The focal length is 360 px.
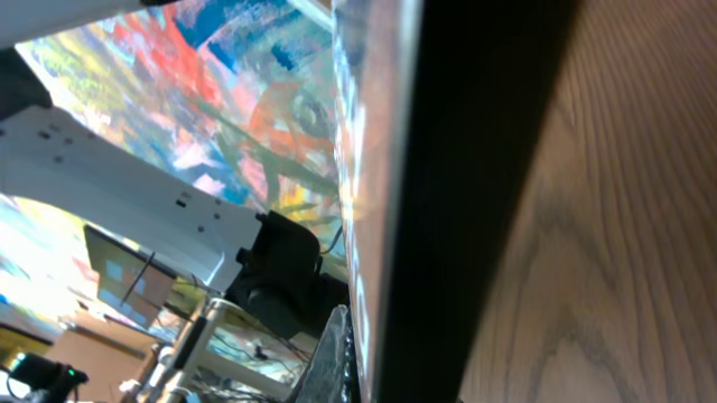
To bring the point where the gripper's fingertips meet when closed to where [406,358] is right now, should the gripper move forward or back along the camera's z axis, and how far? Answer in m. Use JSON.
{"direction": "back", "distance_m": 0.042}

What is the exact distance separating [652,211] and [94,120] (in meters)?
1.420

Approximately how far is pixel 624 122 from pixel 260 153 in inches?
37.05

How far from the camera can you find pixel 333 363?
0.227 ft

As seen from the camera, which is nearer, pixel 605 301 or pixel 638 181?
pixel 605 301

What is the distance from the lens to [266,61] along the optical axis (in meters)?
0.846

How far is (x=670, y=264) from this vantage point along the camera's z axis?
0.188 meters

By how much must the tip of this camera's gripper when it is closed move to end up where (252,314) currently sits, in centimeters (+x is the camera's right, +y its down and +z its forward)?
(-8.9, 6.4, 22.0)

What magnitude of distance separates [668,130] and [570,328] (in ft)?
0.461

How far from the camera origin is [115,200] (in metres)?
0.269

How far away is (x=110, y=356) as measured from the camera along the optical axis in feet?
9.586

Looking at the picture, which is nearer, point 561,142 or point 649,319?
point 649,319

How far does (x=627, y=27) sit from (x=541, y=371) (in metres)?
0.298

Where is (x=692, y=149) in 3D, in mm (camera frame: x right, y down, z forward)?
(197, -29, 210)

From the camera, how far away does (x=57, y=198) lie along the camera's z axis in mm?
257

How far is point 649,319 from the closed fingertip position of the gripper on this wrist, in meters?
0.175

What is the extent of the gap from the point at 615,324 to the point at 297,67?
792 millimetres

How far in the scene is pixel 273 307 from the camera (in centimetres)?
31.3

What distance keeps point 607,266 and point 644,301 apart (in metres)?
0.030

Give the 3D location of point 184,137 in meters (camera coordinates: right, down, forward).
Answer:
(-0.520, -0.191, 1.103)

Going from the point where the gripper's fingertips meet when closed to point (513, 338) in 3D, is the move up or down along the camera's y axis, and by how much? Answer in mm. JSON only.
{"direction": "down", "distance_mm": 59}

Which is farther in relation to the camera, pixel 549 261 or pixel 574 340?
pixel 549 261

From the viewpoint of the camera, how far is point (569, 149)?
0.964ft

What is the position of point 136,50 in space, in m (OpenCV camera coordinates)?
(-0.563, -0.383, 0.926)

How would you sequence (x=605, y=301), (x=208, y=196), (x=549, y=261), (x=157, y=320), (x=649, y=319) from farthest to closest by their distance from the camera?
(x=157, y=320)
(x=208, y=196)
(x=549, y=261)
(x=605, y=301)
(x=649, y=319)

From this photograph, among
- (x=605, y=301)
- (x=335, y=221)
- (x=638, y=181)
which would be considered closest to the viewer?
(x=605, y=301)

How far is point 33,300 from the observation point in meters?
2.897
